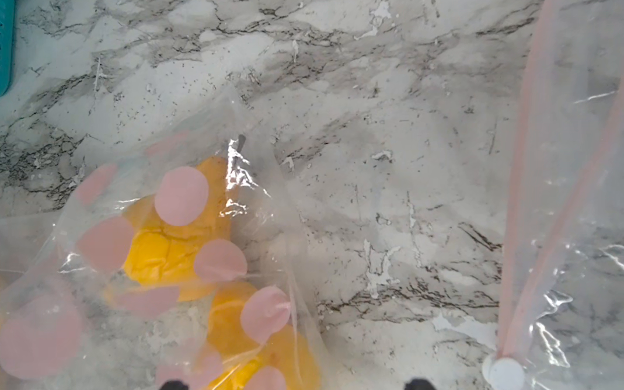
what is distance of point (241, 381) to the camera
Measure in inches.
Roughly 6.8 inches

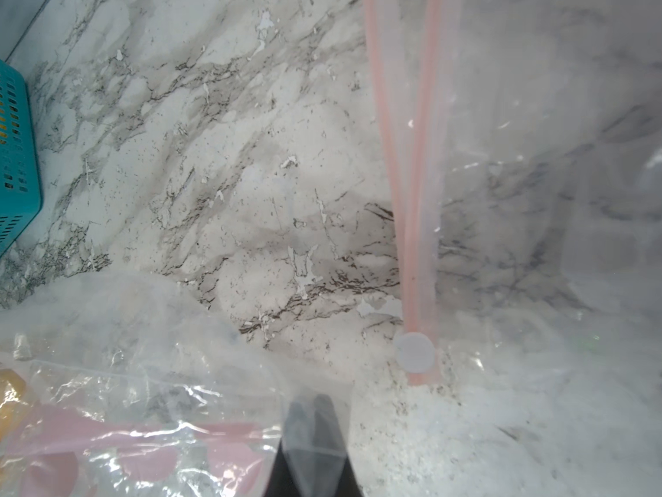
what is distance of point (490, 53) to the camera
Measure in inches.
Roughly 5.4 inches

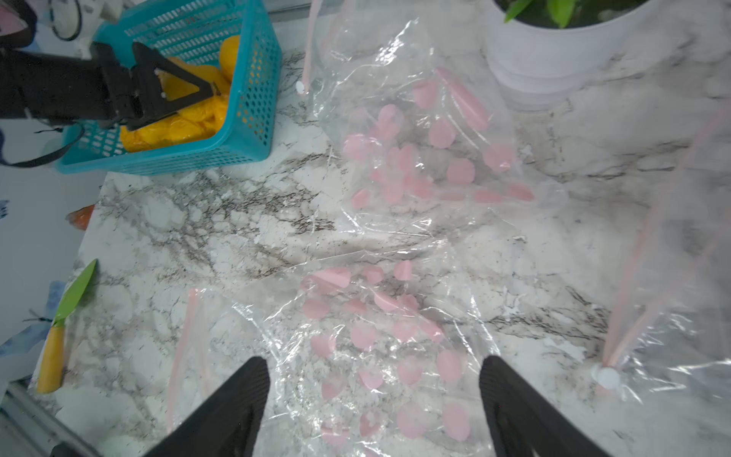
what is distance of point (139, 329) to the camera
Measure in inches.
Roughly 16.0 inches

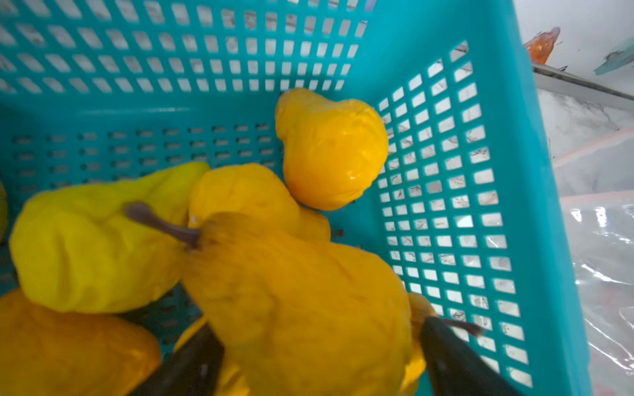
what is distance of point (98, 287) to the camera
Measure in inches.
Roughly 3.7 inches

